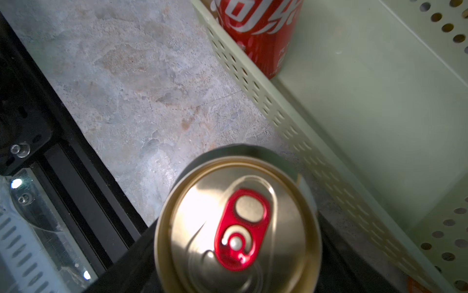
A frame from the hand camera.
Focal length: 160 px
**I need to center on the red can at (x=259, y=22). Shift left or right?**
right

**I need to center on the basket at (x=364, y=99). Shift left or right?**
right

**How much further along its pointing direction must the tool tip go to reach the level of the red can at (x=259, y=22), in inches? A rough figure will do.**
3 inches

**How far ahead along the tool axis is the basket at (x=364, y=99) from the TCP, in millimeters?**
127 millimeters

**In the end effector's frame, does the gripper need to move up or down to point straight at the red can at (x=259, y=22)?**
up

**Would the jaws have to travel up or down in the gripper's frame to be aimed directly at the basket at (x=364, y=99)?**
up

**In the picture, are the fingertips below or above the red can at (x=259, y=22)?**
below

